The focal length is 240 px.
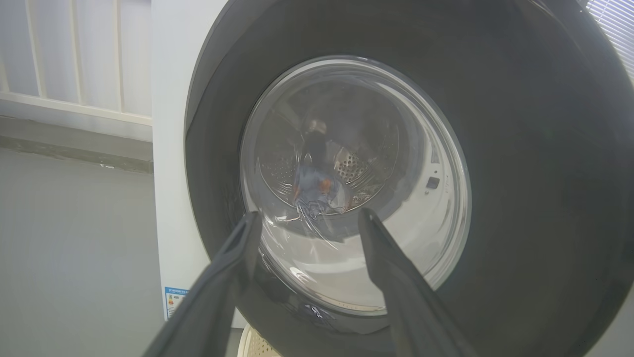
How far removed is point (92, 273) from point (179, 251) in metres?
0.418

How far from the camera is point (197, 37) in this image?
32.6cm

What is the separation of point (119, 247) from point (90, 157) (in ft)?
2.392

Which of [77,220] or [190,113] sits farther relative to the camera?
[77,220]

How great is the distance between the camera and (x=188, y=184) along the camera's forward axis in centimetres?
38.8

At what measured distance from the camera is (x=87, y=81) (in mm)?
1045

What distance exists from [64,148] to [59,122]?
7.56 inches

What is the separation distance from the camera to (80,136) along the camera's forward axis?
3.913 feet

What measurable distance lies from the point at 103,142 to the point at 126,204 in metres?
0.510

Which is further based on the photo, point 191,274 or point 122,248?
point 122,248

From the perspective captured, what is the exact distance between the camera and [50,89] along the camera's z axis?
41.02 inches

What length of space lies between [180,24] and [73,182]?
1.113 m

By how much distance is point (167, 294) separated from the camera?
508 mm

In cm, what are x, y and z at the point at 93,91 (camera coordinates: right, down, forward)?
(-104.0, -45.8, 106.9)

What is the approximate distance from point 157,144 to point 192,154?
6.9cm

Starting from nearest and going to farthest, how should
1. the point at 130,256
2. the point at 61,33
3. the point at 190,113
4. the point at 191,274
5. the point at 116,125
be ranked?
the point at 190,113, the point at 191,274, the point at 130,256, the point at 61,33, the point at 116,125

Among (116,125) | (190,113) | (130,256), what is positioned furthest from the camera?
(116,125)

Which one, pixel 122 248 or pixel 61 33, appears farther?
pixel 61 33

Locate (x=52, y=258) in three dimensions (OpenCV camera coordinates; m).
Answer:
(-0.758, 0.192, 0.651)

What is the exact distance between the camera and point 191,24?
31.9cm

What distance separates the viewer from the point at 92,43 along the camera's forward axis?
98.0 centimetres

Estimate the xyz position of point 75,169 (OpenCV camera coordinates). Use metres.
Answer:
(-1.133, -0.101, 1.082)

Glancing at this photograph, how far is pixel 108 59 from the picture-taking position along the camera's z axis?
39.98 inches
